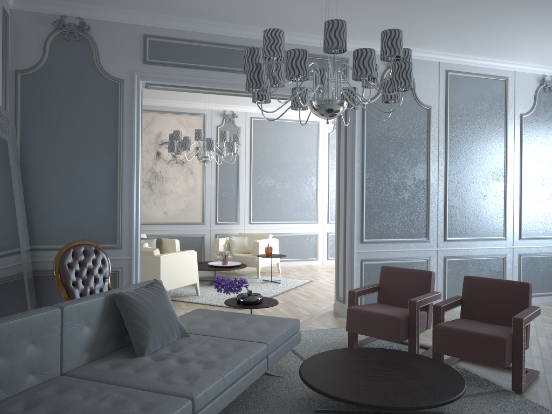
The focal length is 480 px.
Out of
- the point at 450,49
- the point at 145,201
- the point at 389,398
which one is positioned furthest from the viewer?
the point at 145,201

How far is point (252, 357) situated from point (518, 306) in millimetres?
1944

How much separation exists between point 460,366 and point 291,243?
5161mm

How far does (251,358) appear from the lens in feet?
8.10

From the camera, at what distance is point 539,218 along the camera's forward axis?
5554 millimetres

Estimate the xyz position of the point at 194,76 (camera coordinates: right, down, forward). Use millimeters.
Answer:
(-727, -1090, 4256)

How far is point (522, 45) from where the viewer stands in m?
4.79

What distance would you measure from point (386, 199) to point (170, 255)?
2.42 m

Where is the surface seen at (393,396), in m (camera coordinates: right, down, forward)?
(0.56, 0.95, 2.29)

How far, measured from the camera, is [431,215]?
200 inches

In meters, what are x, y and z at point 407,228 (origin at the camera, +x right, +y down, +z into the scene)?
(1.37, 0.31, 4.98)

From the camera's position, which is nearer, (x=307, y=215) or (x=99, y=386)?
(x=99, y=386)

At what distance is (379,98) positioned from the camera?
4.86m

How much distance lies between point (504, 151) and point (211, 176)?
14.7 feet

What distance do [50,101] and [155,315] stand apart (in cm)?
227

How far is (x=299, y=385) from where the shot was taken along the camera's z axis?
9.83 feet

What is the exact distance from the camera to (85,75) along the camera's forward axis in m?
3.97

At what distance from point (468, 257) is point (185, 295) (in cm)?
326

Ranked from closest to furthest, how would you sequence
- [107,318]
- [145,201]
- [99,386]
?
[99,386] < [107,318] < [145,201]

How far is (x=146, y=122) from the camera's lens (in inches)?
301

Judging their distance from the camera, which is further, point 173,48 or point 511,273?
point 511,273

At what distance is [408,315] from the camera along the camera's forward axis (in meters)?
3.43

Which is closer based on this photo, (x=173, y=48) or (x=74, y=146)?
(x=74, y=146)
